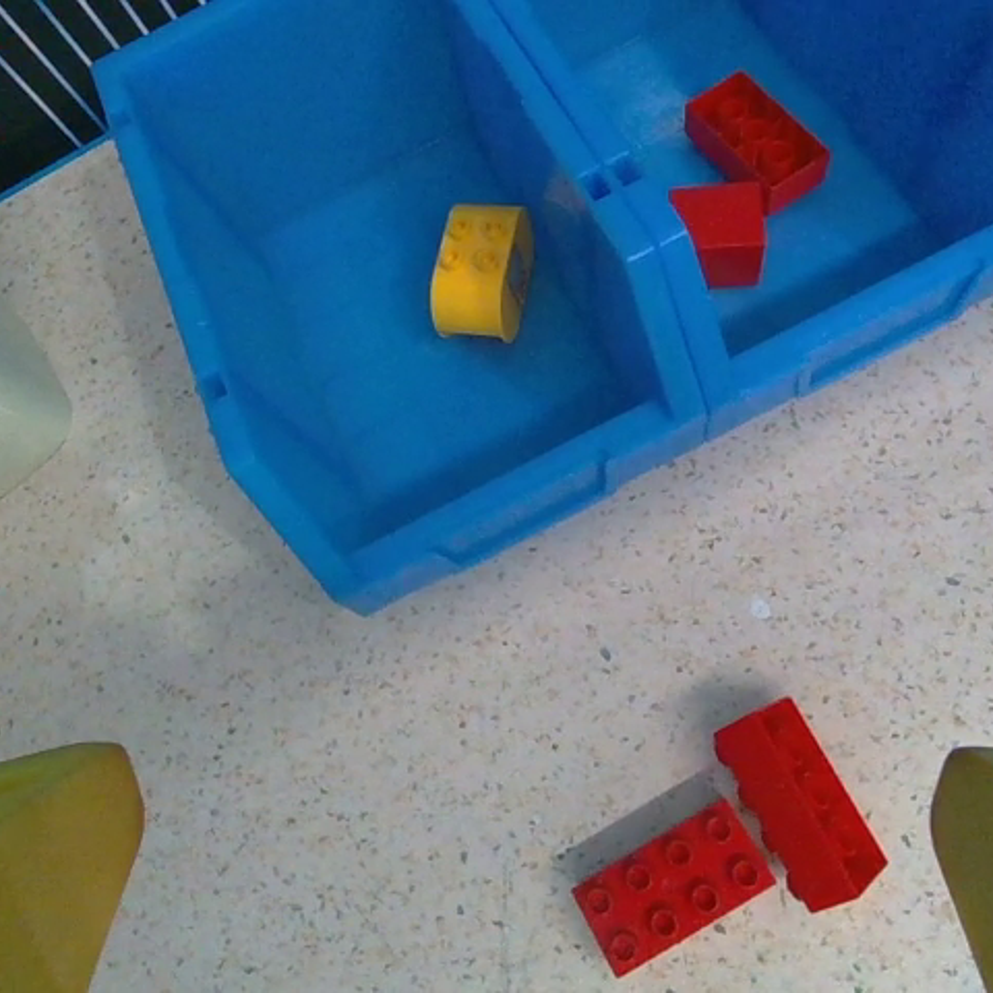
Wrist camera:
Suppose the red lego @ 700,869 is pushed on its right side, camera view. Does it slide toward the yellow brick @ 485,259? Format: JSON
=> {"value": "yes"}
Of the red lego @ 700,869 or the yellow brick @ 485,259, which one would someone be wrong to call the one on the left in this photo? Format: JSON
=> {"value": "the red lego"}
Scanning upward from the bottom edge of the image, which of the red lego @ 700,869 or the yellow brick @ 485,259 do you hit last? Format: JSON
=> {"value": "the yellow brick"}
